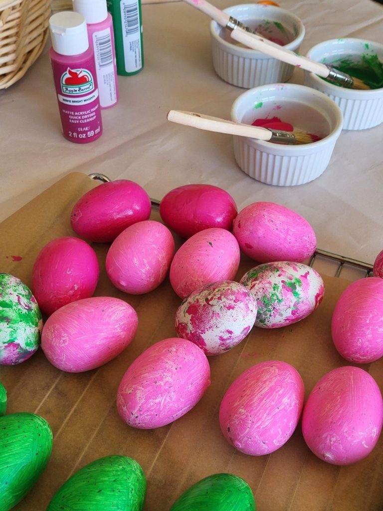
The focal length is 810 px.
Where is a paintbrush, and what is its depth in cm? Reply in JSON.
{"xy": [239, 128], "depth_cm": 61.8}
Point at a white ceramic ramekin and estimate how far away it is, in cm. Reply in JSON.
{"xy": [300, 118], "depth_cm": 68.2}
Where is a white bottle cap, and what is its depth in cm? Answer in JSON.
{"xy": [69, 33], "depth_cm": 61.4}
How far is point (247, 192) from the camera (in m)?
0.663
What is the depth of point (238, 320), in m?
0.502
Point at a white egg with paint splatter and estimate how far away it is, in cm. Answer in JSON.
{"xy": [284, 292], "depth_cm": 52.3}
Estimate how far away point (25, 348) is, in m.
0.512
